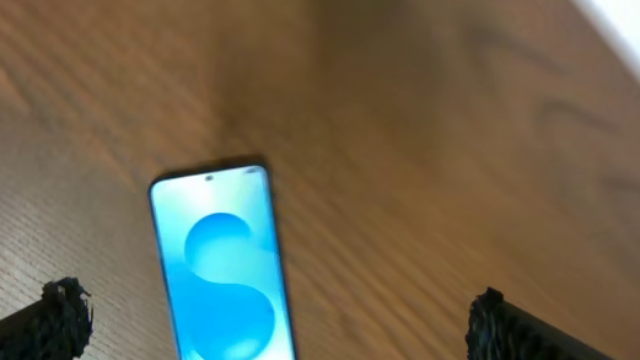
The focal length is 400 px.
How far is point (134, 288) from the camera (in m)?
0.248
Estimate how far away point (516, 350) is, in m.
0.078
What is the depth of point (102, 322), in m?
0.243
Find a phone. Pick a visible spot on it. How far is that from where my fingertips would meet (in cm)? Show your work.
Where the fingertips would meet: pixel (272, 319), depth ≈ 9.5 cm
Phone: pixel (213, 210), depth ≈ 25.2 cm
Forward = object depth - fingertip depth = 25.2 - 9.5 = 15.7 cm
Right of the fingertips ≈ -3.9 cm
Down from the fingertips ≈ -1.3 cm
Straight-line distance = √(forward² + right² + down²) = √(15.7² + (-3.9)² + (-1.3)²) = 16.2 cm
